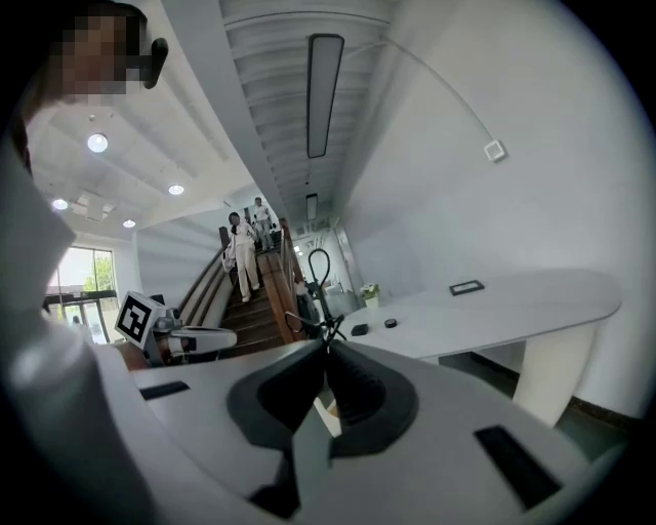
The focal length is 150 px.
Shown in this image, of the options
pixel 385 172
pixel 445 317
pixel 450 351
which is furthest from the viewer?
pixel 385 172

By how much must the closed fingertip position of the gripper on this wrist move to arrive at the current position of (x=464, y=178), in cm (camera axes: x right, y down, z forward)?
(79.7, -54.9, 56.4)

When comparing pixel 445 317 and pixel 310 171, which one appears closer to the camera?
pixel 445 317

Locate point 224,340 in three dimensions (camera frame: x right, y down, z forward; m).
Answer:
(-0.168, 0.124, 0.203)

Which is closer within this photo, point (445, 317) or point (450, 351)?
point (450, 351)

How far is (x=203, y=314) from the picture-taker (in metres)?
1.755

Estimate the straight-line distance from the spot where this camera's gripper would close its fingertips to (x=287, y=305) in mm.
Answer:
1137

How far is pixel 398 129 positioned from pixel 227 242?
140.88 inches

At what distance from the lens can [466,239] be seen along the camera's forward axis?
0.800m

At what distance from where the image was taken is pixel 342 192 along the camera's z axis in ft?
8.943

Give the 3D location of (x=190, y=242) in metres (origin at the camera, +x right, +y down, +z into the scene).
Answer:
(-2.221, -0.328, 1.945)

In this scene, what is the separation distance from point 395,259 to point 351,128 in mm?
1754

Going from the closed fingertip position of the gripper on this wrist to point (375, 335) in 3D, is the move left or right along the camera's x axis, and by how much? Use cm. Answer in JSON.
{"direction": "right", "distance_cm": 18.2}

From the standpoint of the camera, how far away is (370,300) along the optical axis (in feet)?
2.713

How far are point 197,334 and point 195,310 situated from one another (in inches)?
87.42

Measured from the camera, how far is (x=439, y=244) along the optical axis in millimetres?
1061

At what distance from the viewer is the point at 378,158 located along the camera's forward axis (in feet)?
4.598

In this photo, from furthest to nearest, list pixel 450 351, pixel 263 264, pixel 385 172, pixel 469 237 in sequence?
pixel 385 172
pixel 263 264
pixel 469 237
pixel 450 351

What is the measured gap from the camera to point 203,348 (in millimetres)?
173

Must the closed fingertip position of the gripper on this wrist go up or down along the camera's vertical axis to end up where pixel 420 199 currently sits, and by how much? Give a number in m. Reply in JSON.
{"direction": "up", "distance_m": 0.570}

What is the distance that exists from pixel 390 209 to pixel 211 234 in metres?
3.240

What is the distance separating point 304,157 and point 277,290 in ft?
6.137

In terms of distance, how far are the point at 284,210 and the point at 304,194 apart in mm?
527

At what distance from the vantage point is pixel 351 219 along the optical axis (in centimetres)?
281.9

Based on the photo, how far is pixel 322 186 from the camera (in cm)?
284.0

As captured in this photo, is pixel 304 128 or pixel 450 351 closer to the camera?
pixel 450 351

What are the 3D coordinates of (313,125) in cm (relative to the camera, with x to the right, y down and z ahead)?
(-14.8, -118.2, 106.5)
